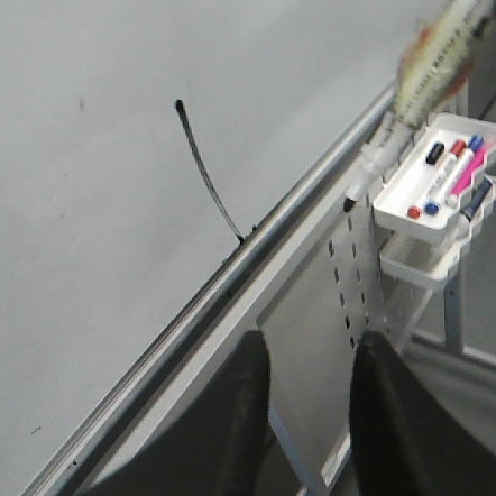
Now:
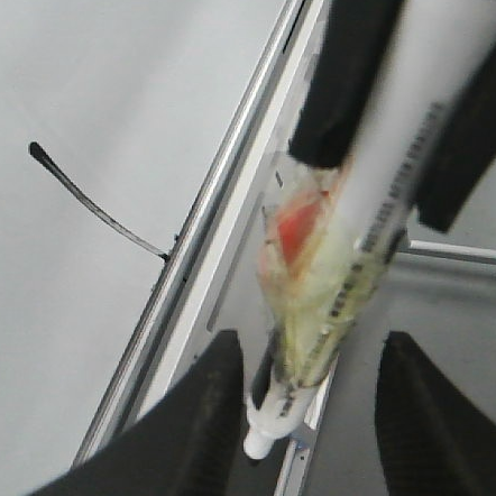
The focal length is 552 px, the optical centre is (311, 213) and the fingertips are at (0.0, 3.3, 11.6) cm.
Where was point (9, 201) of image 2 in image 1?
[149, 135]
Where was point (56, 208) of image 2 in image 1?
[178, 158]
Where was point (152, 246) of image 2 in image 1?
[233, 224]
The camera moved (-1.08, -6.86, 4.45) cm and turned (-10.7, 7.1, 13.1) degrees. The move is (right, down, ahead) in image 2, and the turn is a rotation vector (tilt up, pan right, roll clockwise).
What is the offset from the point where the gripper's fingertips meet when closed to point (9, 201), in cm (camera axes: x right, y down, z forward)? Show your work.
Same point in image 1: (149, 135)
Lens distortion: small
Without the rotation = (149, 135) rotated by (10.7, -7.1, -13.1) degrees = (36, 71)
Shift in y = 71 − 201 = -130 px
Pixels from centre = 71 − 213 = -142 px
Depth = (focal length × move down − pixels from centre × move ahead) ÷ shift = (552 × (-6.86) − (-142) × 4.45) ÷ (-130) = (-3786.72 − (-631.9)) ÷ (-130) = -3154.82 ÷ (-130) = 24.3 cm
Right of the camera = (x − centre x) × depth ÷ focal length = (9 − 311) × 24.3 ÷ 552 = -13.3 cm
Down from the camera = (y − centre y) × depth ÷ focal length = (201 − 213) × 24.3 ÷ 552 = -0.5 cm
From the fingertips = (right, down, depth) − fingertips = (-13.3, -0.5, 24.3) − (0.0, 3.3, 11.6) = (-13.3, -3.8, 12.7) cm
If I closed now, would that point be between the fingertips? no
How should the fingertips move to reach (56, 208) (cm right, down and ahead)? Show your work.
Same point in image 1: (178, 158)
Lens distortion: small
Without the rotation = (178, 158) rotated by (10.7, -7.1, -13.1) degrees = (76, 90)
Shift in y = 90 − 208 = -118 px
Pixels from centre = 90 − 213 = -123 px
Depth = (focal length × move down − pixels from centre × move ahead) ÷ shift = (552 × (-6.86) − (-123) × 4.45) ÷ (-118) = (-3786.72 − (-547.35)) ÷ (-118) = -3239.37 ÷ (-118) = 27.5 cm
Right of the camera = (x − centre x) × depth ÷ focal length = (56 − 311) × 27.5 ÷ 552 = -12.7 cm
Down from the camera = (y − centre y) × depth ÷ focal length = (208 − 213) × 27.5 ÷ 552 = -0.2 cm
From the fingertips = (right, down, depth) − fingertips = (-12.7, -0.2, 27.5) − (0.0, 3.3, 11.6) = (-12.7, -3.5, 15.9) cm
If I closed now, would that point be between the fingertips? no
